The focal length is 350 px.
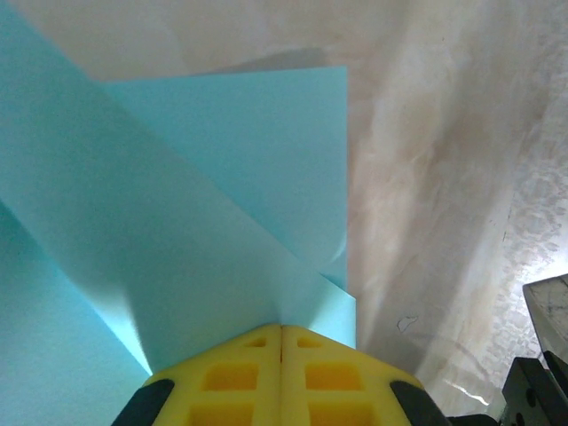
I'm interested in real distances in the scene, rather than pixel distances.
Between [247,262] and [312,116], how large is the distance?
39 millimetres

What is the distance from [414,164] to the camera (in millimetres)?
124

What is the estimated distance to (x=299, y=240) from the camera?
0.092 meters

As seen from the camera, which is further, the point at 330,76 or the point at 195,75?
the point at 330,76

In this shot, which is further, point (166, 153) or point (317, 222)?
point (317, 222)

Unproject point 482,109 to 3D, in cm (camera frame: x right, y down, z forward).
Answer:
(9.0, -4.7, 15.2)

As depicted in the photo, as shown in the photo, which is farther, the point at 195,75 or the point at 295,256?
the point at 295,256

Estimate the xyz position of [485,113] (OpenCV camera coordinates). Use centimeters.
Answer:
(9.2, -4.6, 15.4)

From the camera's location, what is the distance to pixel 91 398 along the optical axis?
6.5cm

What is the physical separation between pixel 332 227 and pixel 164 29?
0.064 meters

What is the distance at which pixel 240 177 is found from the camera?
2.97 inches

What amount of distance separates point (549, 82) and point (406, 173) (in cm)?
15.9

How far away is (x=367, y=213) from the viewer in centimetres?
11.1

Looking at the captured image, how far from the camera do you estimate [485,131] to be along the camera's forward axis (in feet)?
0.520

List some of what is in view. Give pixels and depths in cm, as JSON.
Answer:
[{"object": "cyan paper plane", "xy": [178, 231], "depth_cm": 6.8}]

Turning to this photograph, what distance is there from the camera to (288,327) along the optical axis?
8.8 centimetres

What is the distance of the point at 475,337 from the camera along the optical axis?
0.220 metres
